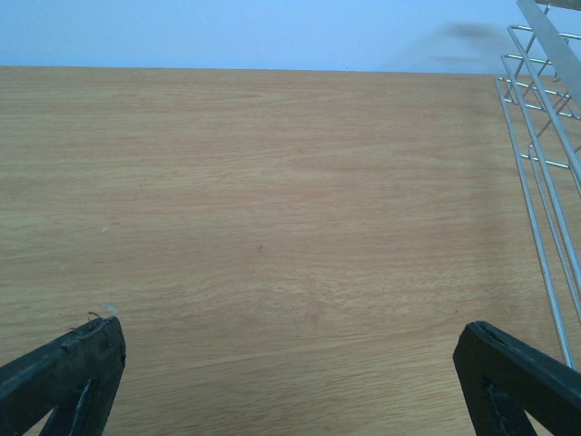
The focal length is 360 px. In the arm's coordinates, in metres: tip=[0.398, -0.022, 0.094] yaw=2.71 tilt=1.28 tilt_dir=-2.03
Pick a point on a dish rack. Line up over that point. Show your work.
Dish rack: pixel (556, 163)
Going straight down, the gripper lands: below the picture
Offset right in the picture ≈ 0.246 m
Offset up in the picture ≈ 0.224 m
Picture right, in the arm's axes = (cos(yaw), sin(yaw)) = (cos(2.71), sin(2.71)) = (-0.908, 0.418)
Picture up, in the arm's axes = (-sin(yaw), cos(yaw)) = (-0.418, -0.908)
Move = offset right × picture right + offset up × picture up = 0.246 × (-0.908, 0.418) + 0.224 × (-0.418, -0.908) = (-0.317, -0.101) m
Goal = tip + move = (0.398, -0.022) + (-0.317, -0.101) = (0.081, -0.123) m
Distance to move = √((-0.317)² + (-0.101)²) = 0.333 m
Already lined up (within 0.02 m)? 0.333 ≥ 0.02, so no
